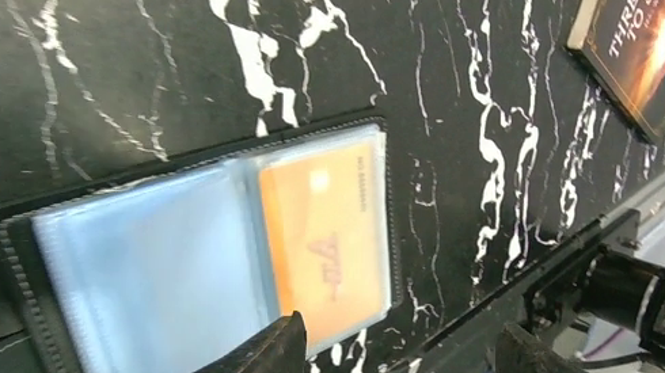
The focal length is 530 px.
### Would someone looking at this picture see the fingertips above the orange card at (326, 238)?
No.

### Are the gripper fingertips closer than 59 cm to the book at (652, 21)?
Yes.

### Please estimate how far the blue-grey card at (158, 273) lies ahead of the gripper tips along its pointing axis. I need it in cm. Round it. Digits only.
3

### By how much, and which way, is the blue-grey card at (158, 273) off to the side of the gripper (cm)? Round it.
8 to the left

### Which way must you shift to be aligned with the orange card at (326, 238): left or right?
left

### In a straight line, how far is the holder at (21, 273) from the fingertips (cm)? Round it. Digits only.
12

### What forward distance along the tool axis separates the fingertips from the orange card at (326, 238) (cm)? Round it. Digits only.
7

